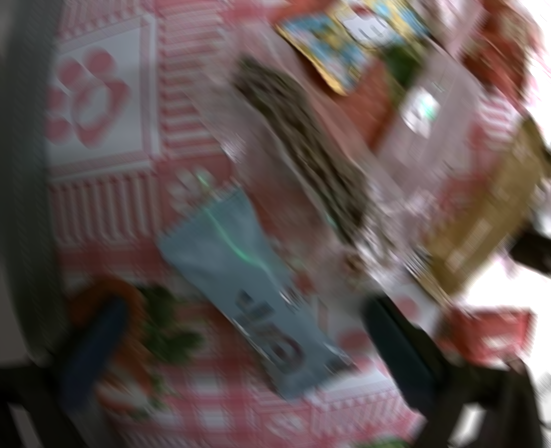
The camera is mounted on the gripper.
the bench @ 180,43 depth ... 92 millimetres
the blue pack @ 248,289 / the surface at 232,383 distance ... 56 millimetres
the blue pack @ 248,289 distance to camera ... 100 millimetres
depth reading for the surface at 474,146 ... 112 millimetres
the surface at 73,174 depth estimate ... 96 millimetres
